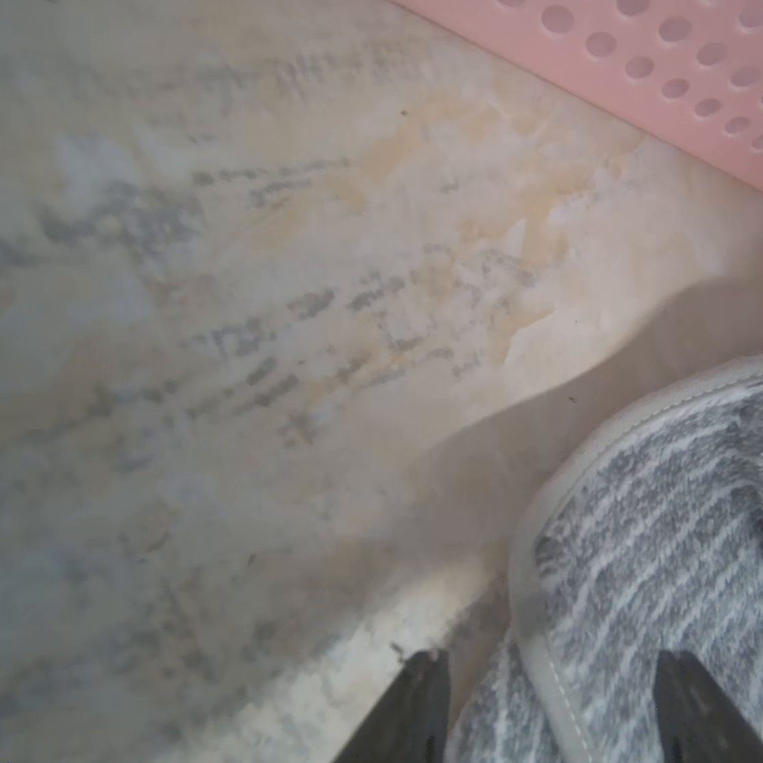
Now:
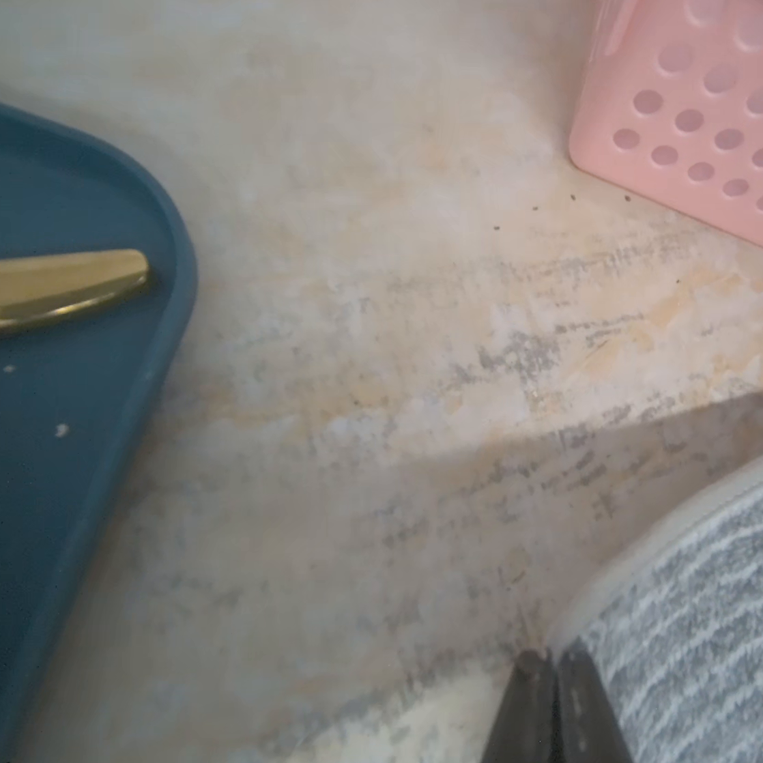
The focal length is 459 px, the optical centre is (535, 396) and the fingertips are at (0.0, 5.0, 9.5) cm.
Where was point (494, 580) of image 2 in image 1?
[115, 553]
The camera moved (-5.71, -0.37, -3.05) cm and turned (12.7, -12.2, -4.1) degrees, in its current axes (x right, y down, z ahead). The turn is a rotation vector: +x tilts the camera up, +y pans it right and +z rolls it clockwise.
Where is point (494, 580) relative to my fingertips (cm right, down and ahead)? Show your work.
Match in image 1: (115, 553)
Lens distortion: small
Corrected for the turn = (115, 553) rotated by (-12.7, 12.2, 4.1) degrees = (228, 615)
Shift in x = 228 - 494 = -266 px
Pixels from centre = 228 - 535 = -307 px
Depth = (focal length · move right - pixels from centre · move ahead) / shift = (459 · (-5.71) - (-307) · (-3.05)) / (-266) = (-2620.89 - 936.35) / (-266) = -3557.24 / (-266) = 13.4 cm
Right of the camera ≈ -1.2 cm
Down from the camera ≈ 5.0 cm
From the fingertips = (right, down, depth) - fingertips = (-1.2, 5.0, 13.4) - (0.0, 5.0, 9.5) = (-1.2, 0.0, 3.9) cm
Is that point where the fingertips would close? no
